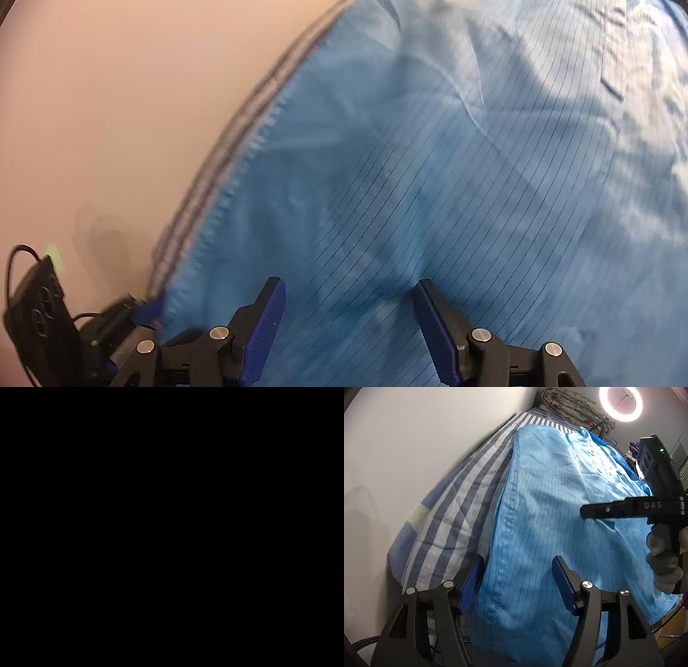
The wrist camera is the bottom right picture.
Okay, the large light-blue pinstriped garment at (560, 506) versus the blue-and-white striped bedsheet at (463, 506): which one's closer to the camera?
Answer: The blue-and-white striped bedsheet is in front.
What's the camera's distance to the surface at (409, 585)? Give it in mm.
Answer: It's roughly 92 mm from the lens.
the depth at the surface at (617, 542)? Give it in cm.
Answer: Roughly 17.7 cm from the viewpoint.
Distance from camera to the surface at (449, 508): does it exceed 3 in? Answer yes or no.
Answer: Yes.
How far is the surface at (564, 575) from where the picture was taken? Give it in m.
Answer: Maybe 0.094 m.
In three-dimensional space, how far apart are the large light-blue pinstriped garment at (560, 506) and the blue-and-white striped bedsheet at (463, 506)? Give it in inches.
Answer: roughly 5.1 in
